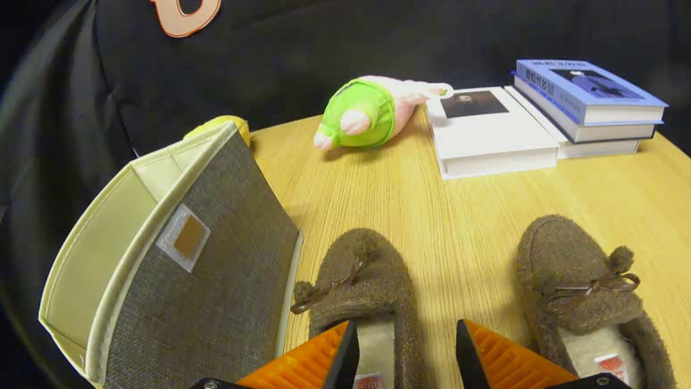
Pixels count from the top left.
**Question:** Report the depth difference of the spot at column 585, row 82 with respect to the coarse woven-cloth storage box at column 203, row 291.
**Answer:** 13.0 centimeters.

**Question:** Are the camera and the spot at column 441, row 123 separated by more than 21 centimeters? Answer yes or no.
**Answer:** Yes.

**Question:** Not the pixel distance, the real one: how far is the coarse woven-cloth storage box at column 203, row 291 from the spot at column 440, row 265?
**Answer:** 20.4 centimeters.

**Question:** How much is the distance from the spot at column 361, row 254 to the spot at column 441, row 123?
**Answer:** 30.2 centimeters.

